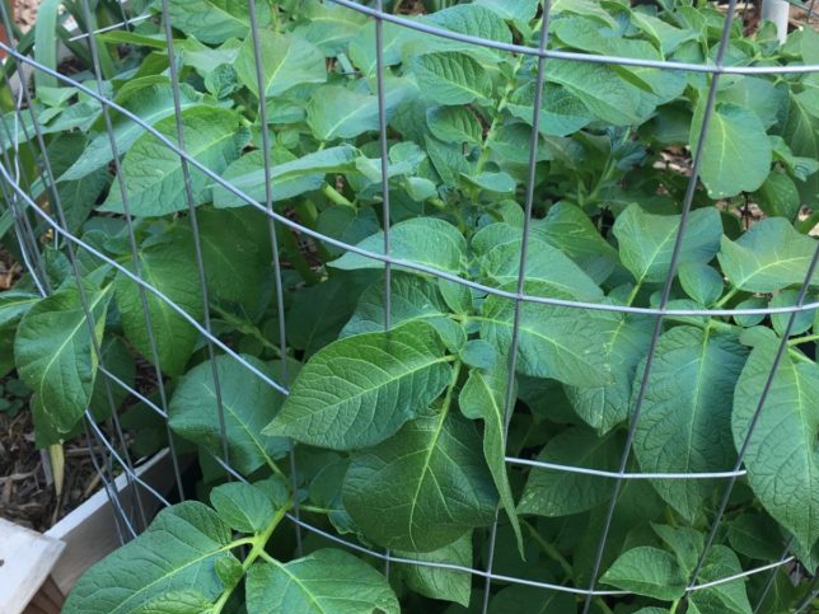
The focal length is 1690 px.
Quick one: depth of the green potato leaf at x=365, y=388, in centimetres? 85.4 cm.
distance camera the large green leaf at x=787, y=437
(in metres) 0.866 m.
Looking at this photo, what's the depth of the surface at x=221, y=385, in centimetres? 99.3 cm.
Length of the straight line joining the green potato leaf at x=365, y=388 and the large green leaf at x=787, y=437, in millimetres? 218 mm.
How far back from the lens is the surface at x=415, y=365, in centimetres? 86.0 cm.
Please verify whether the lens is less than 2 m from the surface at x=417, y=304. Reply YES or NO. YES.
